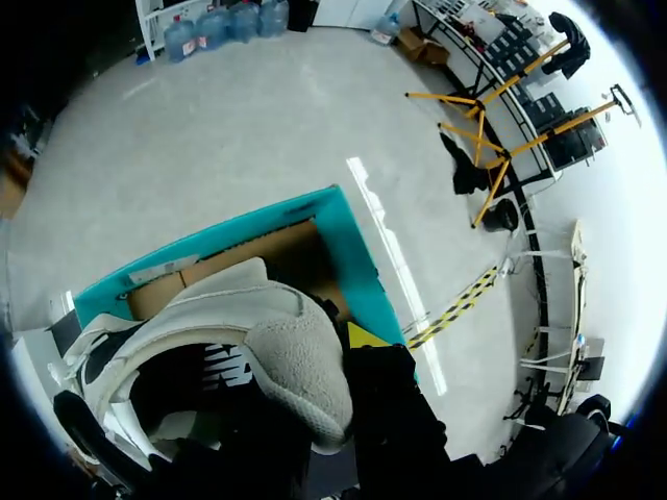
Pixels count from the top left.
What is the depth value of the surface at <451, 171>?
Estimated at 1561 millimeters.
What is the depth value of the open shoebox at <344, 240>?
Estimated at 284 millimeters.
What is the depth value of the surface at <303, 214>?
Estimated at 305 millimeters.
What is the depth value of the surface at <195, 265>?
Estimated at 317 millimeters.
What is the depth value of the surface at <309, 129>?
Estimated at 1261 millimeters.
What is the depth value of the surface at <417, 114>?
Estimated at 1561 millimeters.
